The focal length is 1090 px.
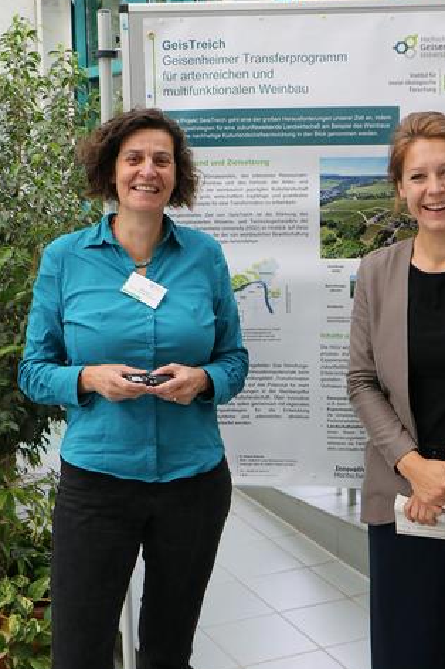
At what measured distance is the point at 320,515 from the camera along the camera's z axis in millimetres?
4563

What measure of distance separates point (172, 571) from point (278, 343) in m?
0.72

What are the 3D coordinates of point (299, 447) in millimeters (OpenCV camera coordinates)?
(201, 294, 2833)

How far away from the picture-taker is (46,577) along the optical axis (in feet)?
11.0

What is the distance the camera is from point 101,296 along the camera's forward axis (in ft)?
7.53

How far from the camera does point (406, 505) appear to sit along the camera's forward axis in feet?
7.68

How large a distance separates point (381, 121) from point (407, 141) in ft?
1.22

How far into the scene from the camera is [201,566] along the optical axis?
7.87ft

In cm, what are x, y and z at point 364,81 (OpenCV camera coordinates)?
(35, -62, 271)

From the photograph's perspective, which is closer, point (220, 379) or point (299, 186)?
point (220, 379)

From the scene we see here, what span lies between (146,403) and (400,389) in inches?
21.6

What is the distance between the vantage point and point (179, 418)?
2303 millimetres

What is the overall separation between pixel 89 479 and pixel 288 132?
1030 mm

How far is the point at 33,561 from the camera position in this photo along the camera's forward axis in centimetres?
344

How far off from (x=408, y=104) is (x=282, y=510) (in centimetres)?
261

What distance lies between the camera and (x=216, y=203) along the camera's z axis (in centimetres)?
280

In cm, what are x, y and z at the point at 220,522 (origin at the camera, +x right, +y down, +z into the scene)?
(-1, 42, 240)

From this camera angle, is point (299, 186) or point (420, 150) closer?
point (420, 150)

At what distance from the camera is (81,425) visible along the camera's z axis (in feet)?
7.56

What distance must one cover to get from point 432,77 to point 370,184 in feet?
0.97
